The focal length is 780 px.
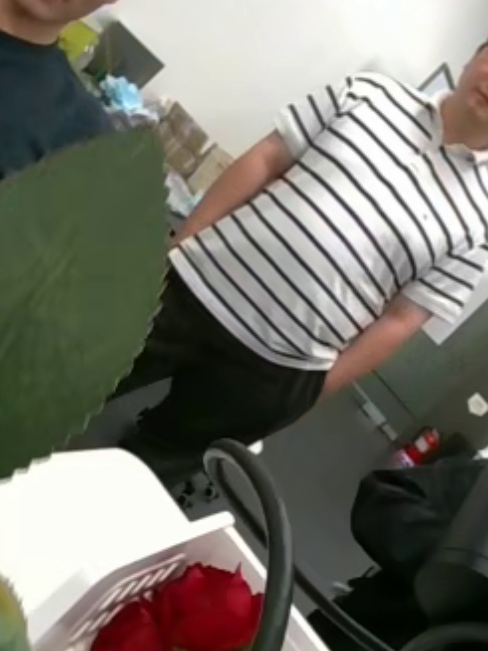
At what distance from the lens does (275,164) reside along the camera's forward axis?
56.91 inches

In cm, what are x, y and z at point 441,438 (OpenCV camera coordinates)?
(141.4, 81.8, 548.8)

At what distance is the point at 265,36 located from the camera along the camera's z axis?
313.6cm

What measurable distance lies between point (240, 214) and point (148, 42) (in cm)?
158.6

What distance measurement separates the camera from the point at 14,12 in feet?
3.565

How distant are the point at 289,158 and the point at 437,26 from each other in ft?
9.140

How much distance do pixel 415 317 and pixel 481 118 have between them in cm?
37.2

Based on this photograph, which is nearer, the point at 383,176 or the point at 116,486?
the point at 116,486

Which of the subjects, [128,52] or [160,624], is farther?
[128,52]

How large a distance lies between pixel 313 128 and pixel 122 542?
871mm

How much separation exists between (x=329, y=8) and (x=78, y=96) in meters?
2.348

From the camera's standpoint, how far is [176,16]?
2.779m

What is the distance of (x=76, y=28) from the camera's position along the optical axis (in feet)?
7.654

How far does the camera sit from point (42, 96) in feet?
3.742

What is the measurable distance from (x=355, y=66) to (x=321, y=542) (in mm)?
2190

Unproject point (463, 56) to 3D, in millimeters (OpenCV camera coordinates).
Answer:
(1178, -1443, 4193)

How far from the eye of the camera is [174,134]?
2.830 m

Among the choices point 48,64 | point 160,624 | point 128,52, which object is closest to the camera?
point 160,624

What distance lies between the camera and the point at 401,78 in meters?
3.971

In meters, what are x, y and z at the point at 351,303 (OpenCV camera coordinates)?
(0.193, -0.038, 1.396)

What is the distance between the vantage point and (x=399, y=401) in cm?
560.1

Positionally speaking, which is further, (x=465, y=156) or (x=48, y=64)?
(x=465, y=156)

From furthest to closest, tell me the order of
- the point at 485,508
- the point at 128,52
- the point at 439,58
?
1. the point at 439,58
2. the point at 128,52
3. the point at 485,508
